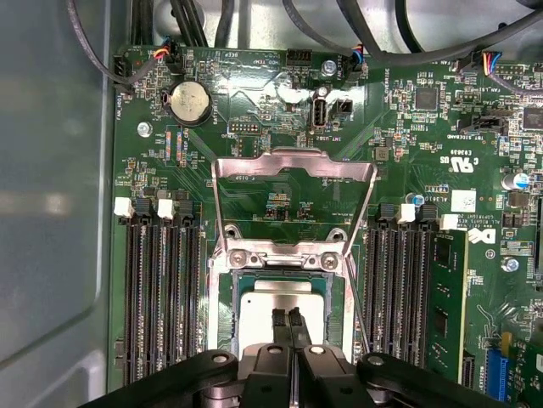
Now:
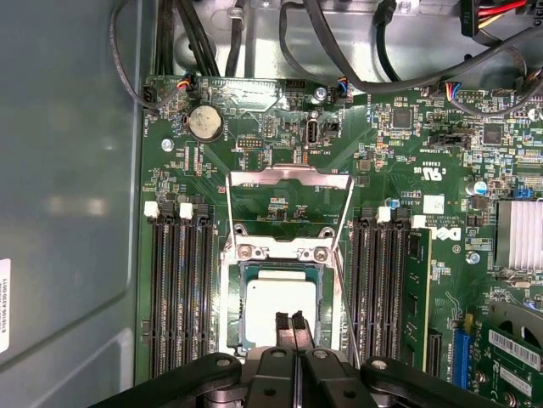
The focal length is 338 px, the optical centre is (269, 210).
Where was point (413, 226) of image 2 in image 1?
[442, 227]
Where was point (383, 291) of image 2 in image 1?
[404, 304]
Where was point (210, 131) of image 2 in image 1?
[196, 112]
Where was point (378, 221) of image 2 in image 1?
[400, 221]
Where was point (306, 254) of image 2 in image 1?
[312, 261]
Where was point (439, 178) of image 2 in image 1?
[469, 169]
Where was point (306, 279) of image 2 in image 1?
[312, 290]
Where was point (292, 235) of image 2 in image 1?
[295, 238]
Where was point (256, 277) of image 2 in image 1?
[252, 289]
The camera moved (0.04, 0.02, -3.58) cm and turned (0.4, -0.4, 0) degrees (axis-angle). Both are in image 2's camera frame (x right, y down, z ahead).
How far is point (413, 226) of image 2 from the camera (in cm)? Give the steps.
Same point in image 1: (442, 227)
Lens distortion: small
Without the rotation = (442, 227) rotated by (-0.4, 0.4, 0) degrees = (445, 229)
Disparity in x = 445 − 413 = 32 px
Pixels from centre = 445 − 269 = 176 px
Depth = (focal length × move right − pixels from centre × move ahead) ÷ disparity = (338 × 0.04 − 176 × (-3.58)) ÷ 32 = (13.52 − (-630.08)) ÷ 32 = 643.6 ÷ 32 = 20.1 cm
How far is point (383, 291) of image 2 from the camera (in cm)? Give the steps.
Same point in image 1: (404, 304)
Lens distortion: small
Without the rotation = (404, 304) rotated by (-0.4, 0.4, 0) degrees = (407, 307)
Disparity in x = 407 − 383 = 24 px
Pixels from centre = 407 − 269 = 138 px
Depth = (focal length × move right − pixels from centre × move ahead) ÷ disparity = (338 × 0.04 − 138 × (-3.58)) ÷ 24 = (13.52 − (-494.04)) ÷ 24 = 507.56 ÷ 24 = 21.1 cm
